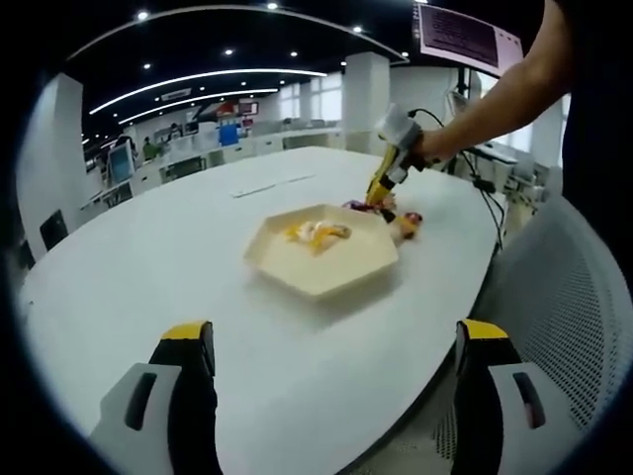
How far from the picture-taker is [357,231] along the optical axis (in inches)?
14.08

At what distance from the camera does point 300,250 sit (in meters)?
0.313

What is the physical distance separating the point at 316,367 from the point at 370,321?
7.8 cm

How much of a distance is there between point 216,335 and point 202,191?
23.72 inches

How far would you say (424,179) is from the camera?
67.2 cm

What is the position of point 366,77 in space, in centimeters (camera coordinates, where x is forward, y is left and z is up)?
(349.9, -77.6, 338.8)

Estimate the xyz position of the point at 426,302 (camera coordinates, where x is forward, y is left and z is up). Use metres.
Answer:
(0.228, -0.118, -0.081)

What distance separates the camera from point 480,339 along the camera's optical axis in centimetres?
7.1

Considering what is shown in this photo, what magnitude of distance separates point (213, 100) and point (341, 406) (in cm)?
741.9

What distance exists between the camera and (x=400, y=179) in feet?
1.252

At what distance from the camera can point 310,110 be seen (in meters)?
5.293

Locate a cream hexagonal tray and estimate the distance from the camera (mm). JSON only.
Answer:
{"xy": [341, 272], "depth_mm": 273}

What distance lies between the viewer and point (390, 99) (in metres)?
4.142

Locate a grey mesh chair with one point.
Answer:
[564,297]

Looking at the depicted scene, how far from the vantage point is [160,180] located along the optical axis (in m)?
1.630

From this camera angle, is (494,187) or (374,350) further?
(494,187)

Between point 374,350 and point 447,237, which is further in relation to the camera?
point 447,237

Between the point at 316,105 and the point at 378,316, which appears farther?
the point at 316,105

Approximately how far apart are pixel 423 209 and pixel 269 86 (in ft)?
22.768
